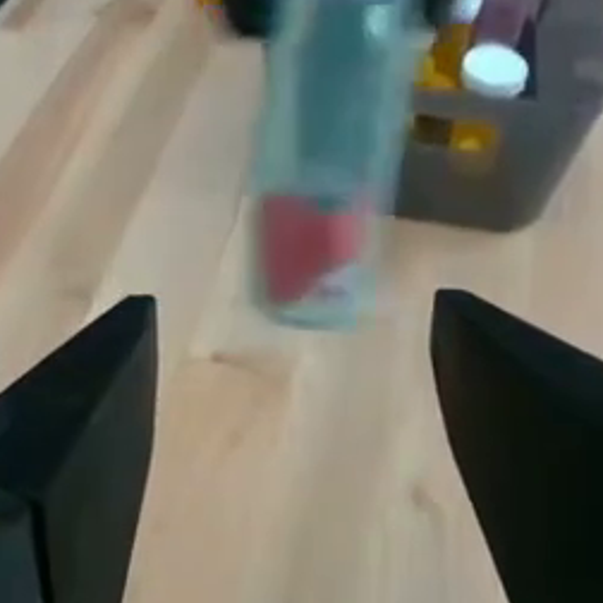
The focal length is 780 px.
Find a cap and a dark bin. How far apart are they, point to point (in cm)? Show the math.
Cap: at (494, 65), depth: about 32.3 cm
Dark bin: at (463, 190), depth: about 33.7 cm
Offset in the image plane: about 5.2 cm
Depth offset = 33.7 - 32.3 = 1.4 cm
Straight-line distance = sqrt(offset in the image plane^2 + depth offset^2) = sqrt(5.2^2 + 1.4^2) = 5.4 cm
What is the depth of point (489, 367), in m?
0.09
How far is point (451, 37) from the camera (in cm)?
36.1
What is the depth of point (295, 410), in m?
0.29
